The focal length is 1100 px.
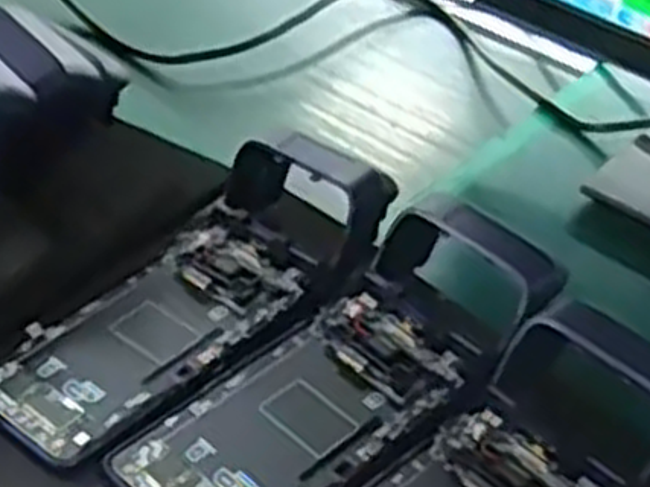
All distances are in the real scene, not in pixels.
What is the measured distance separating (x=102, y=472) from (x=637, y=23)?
0.390m

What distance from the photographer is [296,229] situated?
0.623 meters

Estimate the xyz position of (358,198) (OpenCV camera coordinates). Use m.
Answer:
(0.017, -0.021, 0.546)

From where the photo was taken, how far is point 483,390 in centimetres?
49.2

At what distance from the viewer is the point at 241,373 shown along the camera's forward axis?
50.1cm

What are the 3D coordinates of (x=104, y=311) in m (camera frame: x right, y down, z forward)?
(-0.108, 0.034, 0.540)

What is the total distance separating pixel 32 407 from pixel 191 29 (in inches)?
20.73

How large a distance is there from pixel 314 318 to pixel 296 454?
0.280ft

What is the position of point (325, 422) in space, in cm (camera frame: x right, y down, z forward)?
(0.0, 8.0, 48.1)

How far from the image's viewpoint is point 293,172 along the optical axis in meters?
0.613

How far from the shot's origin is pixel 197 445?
0.466 meters

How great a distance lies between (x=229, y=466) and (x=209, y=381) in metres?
0.051

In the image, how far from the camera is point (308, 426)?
47.9 cm

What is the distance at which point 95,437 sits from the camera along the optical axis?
1.549 feet

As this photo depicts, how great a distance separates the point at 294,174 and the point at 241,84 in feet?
0.629

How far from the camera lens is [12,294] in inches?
20.71

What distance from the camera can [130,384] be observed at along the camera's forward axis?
0.497 metres
